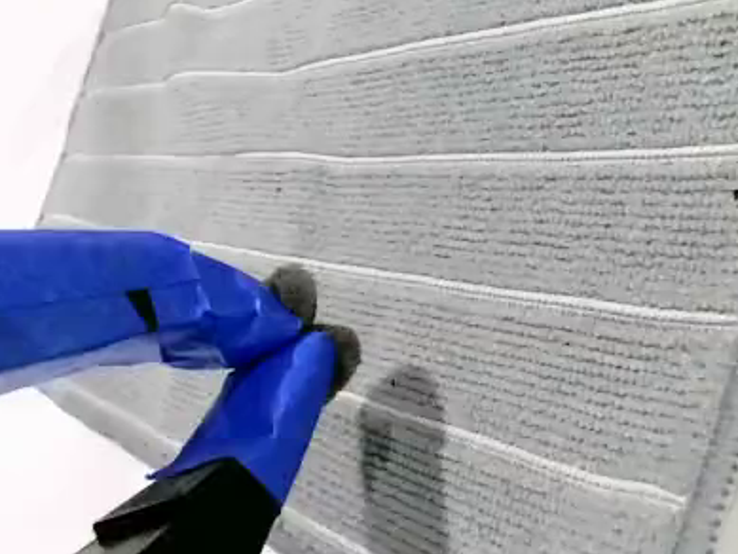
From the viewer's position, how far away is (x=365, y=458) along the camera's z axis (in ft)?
0.499

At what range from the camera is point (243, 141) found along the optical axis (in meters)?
0.217

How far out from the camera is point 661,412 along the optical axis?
0.372 feet

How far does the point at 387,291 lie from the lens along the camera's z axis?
0.523 ft

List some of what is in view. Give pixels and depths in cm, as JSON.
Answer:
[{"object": "towel", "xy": [501, 145], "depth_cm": 14.9}]

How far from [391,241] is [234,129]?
7.8 centimetres

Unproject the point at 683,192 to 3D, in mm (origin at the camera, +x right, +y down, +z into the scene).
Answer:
(45, -12, 120)

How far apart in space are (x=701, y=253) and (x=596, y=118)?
31mm

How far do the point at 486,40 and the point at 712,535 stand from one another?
9.6 centimetres

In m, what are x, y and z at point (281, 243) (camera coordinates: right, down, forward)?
(-0.019, -0.007, 0.190)

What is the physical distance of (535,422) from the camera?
0.419 feet

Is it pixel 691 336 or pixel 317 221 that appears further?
pixel 317 221

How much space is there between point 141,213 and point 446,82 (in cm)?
12.1

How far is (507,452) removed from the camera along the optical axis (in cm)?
13.0

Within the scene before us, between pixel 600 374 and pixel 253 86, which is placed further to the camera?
pixel 253 86

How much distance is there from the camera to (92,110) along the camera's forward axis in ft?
1.022

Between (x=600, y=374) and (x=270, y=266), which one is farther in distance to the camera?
(x=270, y=266)

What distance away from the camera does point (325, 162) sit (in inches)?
7.33
